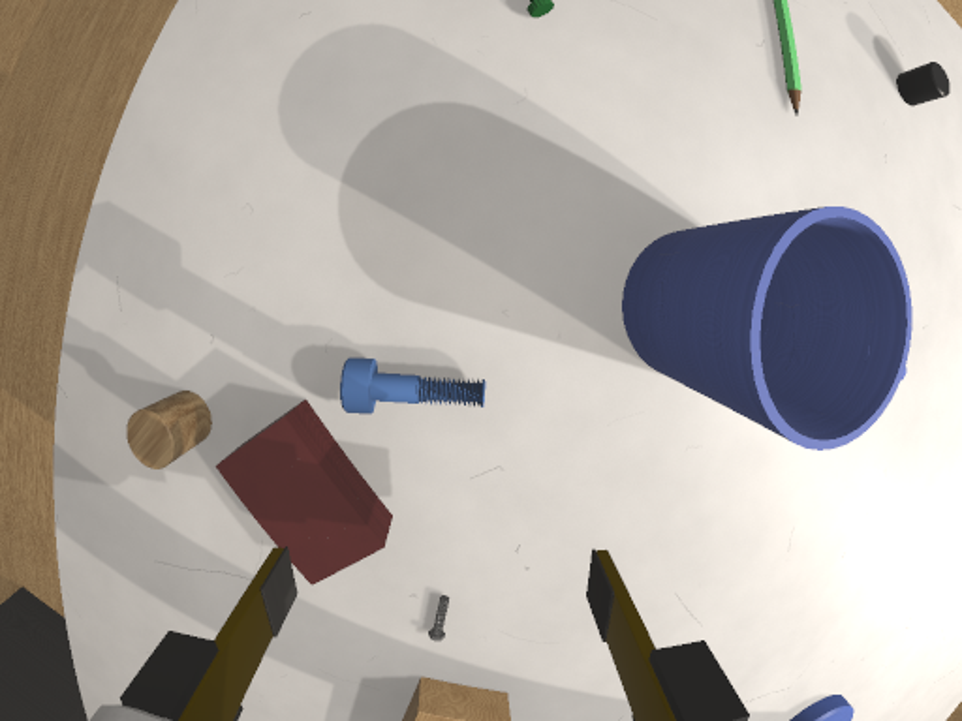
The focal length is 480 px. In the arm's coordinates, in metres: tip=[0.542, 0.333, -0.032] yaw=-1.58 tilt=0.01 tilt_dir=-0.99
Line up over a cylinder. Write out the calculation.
Cylinder: at (168, 429)
Where the gripper would land: (444, 494)
Gap right in the image: about -0.113 m
Gap up in the image: about 0.040 m
Image right, in the arm's axes = (cos(yaw), sin(yaw)) = (cos(-1.58), sin(-1.58)) = (-0.009, -1.000)
Image up, in the arm's axes = (-sin(yaw), cos(yaw)) = (1.000, -0.009)
Move = gap right * image right + gap up * image up = -0.113 * (-0.009, -1.000) + 0.040 * (1.000, -0.009) = (0.041, 0.113) m
Target = tip + move = (0.542, 0.333) + (0.041, 0.113) = (0.583, 0.446) m
Length of the move = sqrt(0.041^2 + 0.113^2) = 0.120 m
Lined up already (within 0.02 m)? 0.120 >= 0.02, so no
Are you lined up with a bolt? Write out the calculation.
Bolt: at (399, 387)
Where the gripper would land: (444, 494)
Gap right in the image: about -0.016 m
Gap up in the image: about 0.054 m
Image right, in the arm's axes = (cos(yaw), sin(yaw)) = (cos(-1.58), sin(-1.58)) = (-0.009, -1.000)
Image up, in the arm's axes = (-sin(yaw), cos(yaw)) = (1.000, -0.009)
Move = gap right * image right + gap up * image up = -0.016 * (-0.009, -1.000) + 0.054 * (1.000, -0.009) = (0.054, 0.016) m
Target = tip + move = (0.542, 0.333) + (0.054, 0.016) = (0.596, 0.349) m
Length of the move = sqrt(0.054^2 + 0.016^2) = 0.056 m
Lined up (within 0.02 m)? 0.056 >= 0.02, so no
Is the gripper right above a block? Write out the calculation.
Block: at (307, 494)
Where the gripper would land: (444, 494)
Gap right in the image: about -0.055 m
Gap up in the image: about 0.011 m
Image right, in the arm's axes = (cos(yaw), sin(yaw)) = (cos(-1.58), sin(-1.58)) = (-0.009, -1.000)
Image up, in the arm's axes = (-sin(yaw), cos(yaw)) = (1.000, -0.009)
Move = gap right * image right + gap up * image up = -0.055 * (-0.009, -1.000) + 0.011 * (1.000, -0.009) = (0.011, 0.055) m
Target = tip + move = (0.542, 0.333) + (0.011, 0.055) = (0.553, 0.388) m
Length of the move = sqrt(0.011^2 + 0.055^2) = 0.056 m
Lined up (within 0.02 m)? 0.056 >= 0.02, so no
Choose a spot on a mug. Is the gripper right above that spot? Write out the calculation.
Mug: at (806, 320)
Where the gripper would land: (444, 494)
Gap right in the image: about 0.143 m
Gap up in the image: about 0.085 m
Image right, in the arm's axes = (cos(yaw), sin(yaw)) = (cos(-1.58), sin(-1.58)) = (-0.009, -1.000)
Image up, in the arm's axes = (-sin(yaw), cos(yaw)) = (1.000, -0.009)
Move = gap right * image right + gap up * image up = 0.143 * (-0.009, -1.000) + 0.085 * (1.000, -0.009) = (0.084, -0.144) m
Target = tip + move = (0.542, 0.333) + (0.084, -0.144) = (0.626, 0.189) m
Length of the move = sqrt(0.084^2 + (-0.144)^2) = 0.167 m
Lined up (within 0.02 m)? 0.167 >= 0.02, so no
